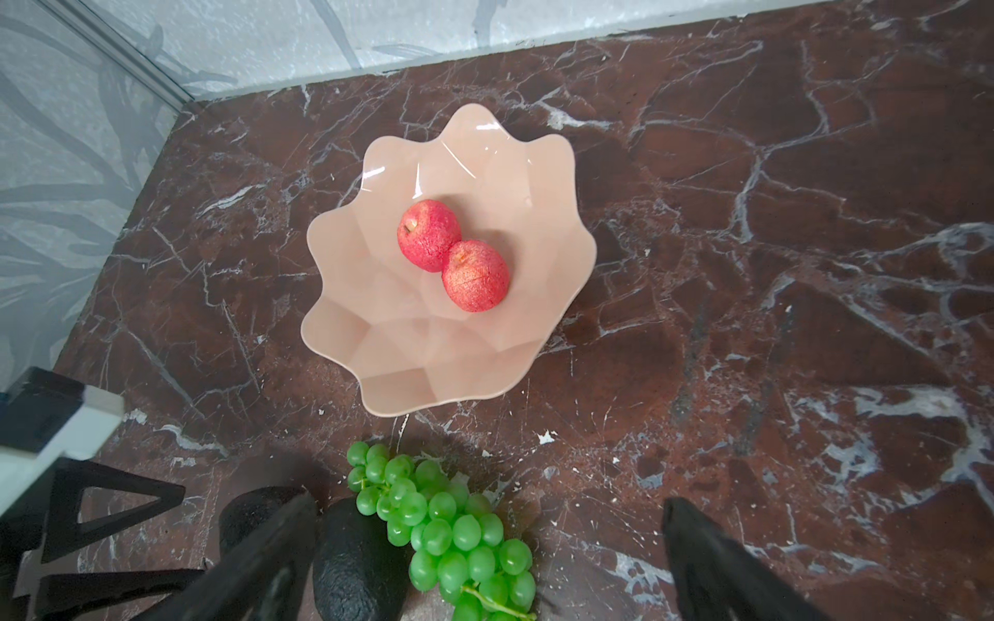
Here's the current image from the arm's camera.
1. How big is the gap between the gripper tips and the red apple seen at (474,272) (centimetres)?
20.0 centimetres, roughly.
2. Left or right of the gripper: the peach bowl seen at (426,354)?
Left for the peach bowl seen at (426,354).
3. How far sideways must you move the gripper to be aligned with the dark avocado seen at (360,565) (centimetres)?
8.7 centimetres to the left, approximately.
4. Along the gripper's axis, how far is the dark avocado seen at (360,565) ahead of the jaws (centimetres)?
About 7.6 centimetres along the axis.
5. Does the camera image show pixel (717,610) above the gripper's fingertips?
No.
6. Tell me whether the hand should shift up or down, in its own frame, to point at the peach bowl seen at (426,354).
It's down in the gripper's frame.
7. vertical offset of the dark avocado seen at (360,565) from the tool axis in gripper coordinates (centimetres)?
The gripper should go 16.1 centimetres down.
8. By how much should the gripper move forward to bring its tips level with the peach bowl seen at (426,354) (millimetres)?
196 millimetres ahead.
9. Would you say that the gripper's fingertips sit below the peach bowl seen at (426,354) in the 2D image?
Yes.
